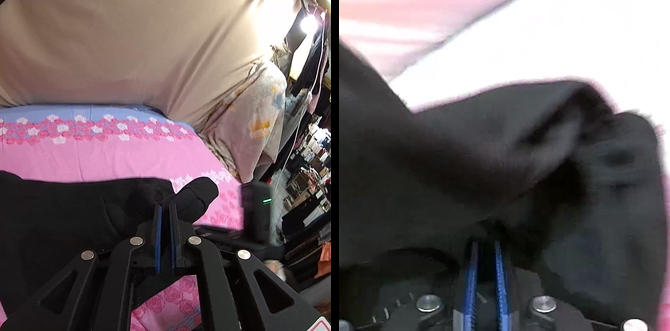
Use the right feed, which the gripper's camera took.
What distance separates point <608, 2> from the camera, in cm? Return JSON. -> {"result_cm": 28.1}
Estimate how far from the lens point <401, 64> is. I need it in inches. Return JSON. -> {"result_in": 19.5}
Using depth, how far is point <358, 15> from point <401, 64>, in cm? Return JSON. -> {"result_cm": 12.6}
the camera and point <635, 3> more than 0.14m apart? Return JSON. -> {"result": true}
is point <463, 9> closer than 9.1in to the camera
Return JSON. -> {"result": false}
